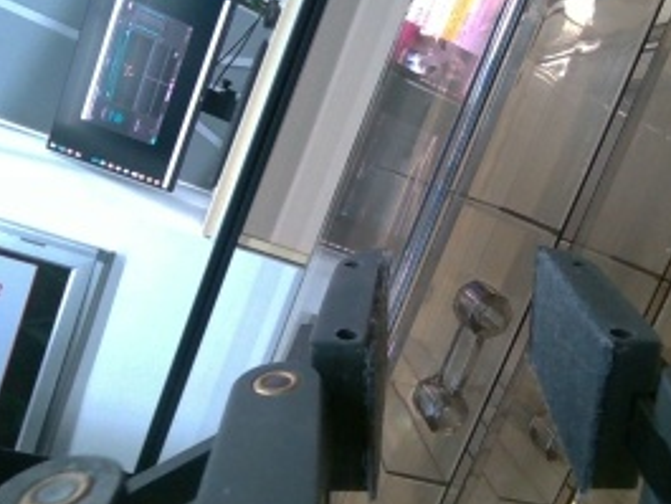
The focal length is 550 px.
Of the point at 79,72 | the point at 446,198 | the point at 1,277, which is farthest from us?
the point at 79,72

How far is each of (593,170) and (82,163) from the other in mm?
1450

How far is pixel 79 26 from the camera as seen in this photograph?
4.761 feet

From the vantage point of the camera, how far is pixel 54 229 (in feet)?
4.078

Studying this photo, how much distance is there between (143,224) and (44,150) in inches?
13.11

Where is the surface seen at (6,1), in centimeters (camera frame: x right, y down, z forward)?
(-78.1, -60.1, 143.7)

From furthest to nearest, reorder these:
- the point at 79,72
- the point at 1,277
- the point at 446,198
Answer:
1. the point at 79,72
2. the point at 1,277
3. the point at 446,198

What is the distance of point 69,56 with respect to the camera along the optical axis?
1464 millimetres

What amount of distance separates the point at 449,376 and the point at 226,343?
1333 millimetres

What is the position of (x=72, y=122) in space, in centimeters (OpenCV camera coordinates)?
(-62.5, -31.0, 141.4)

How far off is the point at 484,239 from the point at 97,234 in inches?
49.20

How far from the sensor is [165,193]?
1.438 meters

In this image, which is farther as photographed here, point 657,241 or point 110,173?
point 110,173

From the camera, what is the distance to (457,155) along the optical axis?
0.123m

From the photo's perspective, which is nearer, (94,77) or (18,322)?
(18,322)

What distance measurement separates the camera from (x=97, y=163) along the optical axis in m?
1.436

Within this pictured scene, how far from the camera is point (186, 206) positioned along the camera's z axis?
1398 millimetres

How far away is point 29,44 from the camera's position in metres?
1.457

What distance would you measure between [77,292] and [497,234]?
4.125 feet

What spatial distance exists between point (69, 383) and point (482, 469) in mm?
1349

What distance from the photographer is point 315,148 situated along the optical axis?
4.204 feet

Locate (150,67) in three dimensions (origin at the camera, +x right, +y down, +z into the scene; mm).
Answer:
(-437, -444, 1393)
